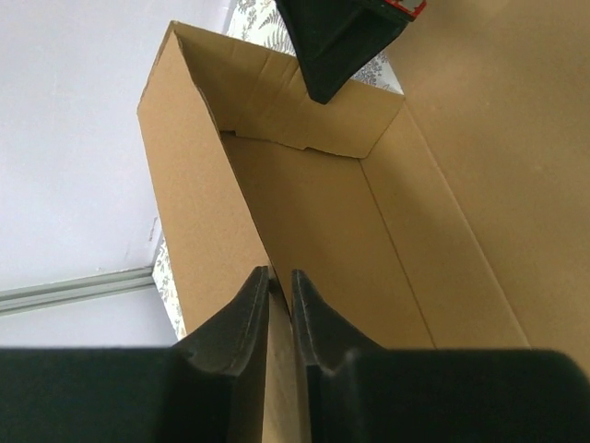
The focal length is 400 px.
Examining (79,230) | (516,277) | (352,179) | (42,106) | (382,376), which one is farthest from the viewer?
(79,230)

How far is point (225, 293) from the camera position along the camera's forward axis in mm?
157

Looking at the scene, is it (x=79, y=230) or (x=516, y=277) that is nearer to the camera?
(x=516, y=277)

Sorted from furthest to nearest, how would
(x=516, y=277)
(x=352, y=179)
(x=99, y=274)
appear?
(x=99, y=274)
(x=352, y=179)
(x=516, y=277)

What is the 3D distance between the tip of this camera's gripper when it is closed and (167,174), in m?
0.087

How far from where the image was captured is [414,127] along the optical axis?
0.282 meters

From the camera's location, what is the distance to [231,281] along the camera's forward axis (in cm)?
15.5

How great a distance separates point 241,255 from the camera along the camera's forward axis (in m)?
0.152

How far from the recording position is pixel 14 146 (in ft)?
1.577

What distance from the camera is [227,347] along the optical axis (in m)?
0.076

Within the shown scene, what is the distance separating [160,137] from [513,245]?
0.209 metres

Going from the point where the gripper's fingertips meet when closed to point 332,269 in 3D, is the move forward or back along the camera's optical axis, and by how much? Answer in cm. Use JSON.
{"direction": "forward", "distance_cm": 10.0}

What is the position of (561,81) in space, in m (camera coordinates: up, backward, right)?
(0.076, -0.215, 0.144)

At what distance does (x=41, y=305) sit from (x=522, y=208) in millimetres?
732

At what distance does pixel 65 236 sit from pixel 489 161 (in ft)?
2.034

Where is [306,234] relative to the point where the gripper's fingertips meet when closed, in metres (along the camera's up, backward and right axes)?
(0.012, -0.100, 0.012)

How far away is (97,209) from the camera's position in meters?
0.619

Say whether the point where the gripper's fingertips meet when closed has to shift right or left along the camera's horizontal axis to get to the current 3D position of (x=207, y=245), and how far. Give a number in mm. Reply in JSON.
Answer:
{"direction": "left", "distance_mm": 33}

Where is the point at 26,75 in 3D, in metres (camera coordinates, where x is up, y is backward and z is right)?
(0.162, -0.432, -0.299)

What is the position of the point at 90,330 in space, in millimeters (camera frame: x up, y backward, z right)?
(-190, -677, -355)

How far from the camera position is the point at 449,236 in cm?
26.4

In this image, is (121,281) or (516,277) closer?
(516,277)

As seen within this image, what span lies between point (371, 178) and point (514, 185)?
10.0 cm

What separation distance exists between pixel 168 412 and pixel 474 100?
0.267 metres

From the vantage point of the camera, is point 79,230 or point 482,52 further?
point 79,230

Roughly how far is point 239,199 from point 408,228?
0.544 ft

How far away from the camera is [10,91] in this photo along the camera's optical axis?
0.436 m
